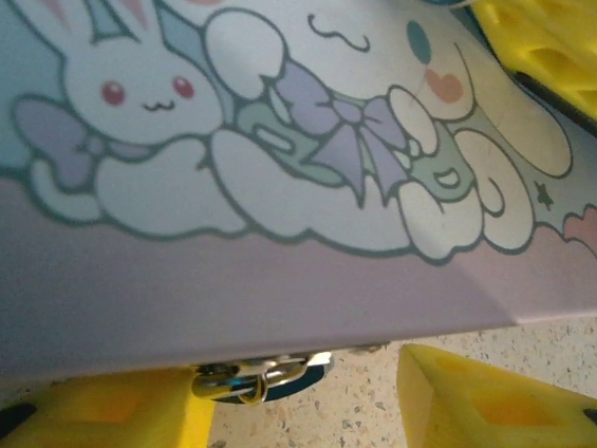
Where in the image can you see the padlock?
(250,379)

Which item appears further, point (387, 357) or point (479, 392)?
point (387, 357)

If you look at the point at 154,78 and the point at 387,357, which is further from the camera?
the point at 387,357

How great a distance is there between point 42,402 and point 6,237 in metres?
0.05

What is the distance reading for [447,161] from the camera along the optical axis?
61 millimetres

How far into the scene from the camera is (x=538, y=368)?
188 mm

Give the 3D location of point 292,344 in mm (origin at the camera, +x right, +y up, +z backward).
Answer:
(-1, -12, -40)

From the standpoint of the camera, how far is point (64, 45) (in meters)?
0.03

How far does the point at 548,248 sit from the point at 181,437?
7.1 cm

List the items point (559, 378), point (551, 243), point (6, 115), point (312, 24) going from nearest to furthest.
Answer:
1. point (6, 115)
2. point (312, 24)
3. point (551, 243)
4. point (559, 378)

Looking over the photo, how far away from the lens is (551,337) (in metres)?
0.20

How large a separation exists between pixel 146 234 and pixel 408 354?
0.220 ft

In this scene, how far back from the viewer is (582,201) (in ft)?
0.27

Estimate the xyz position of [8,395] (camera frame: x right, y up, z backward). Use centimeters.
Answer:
(-5.8, -3.5, -8.3)

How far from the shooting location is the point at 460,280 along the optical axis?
0.185 ft

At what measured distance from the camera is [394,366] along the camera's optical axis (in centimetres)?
14.1

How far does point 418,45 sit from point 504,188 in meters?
0.03

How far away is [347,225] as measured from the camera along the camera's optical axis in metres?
0.05

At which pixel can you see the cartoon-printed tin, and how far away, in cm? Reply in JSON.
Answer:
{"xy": [280, 278], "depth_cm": 4.0}
